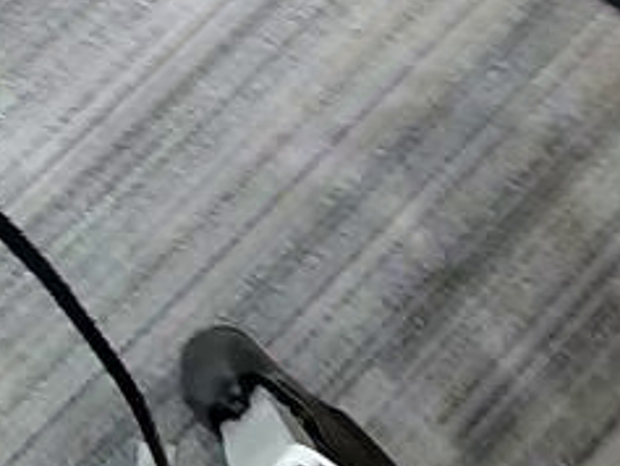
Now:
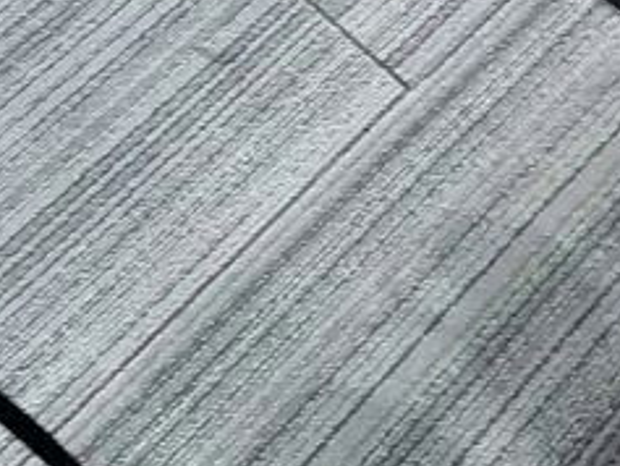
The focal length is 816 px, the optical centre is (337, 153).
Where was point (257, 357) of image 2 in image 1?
[177, 162]
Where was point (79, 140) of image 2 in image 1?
out of view
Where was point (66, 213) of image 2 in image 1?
out of view
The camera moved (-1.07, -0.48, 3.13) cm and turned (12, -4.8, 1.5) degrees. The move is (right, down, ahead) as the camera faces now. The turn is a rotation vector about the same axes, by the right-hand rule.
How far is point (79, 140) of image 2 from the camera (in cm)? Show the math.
Same point in image 1: out of view, so can't triangulate
Depth ≈ 54.2 cm
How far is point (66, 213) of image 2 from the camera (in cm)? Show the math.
Same point in image 1: out of view, so can't triangulate
Depth ≈ 52.6 cm
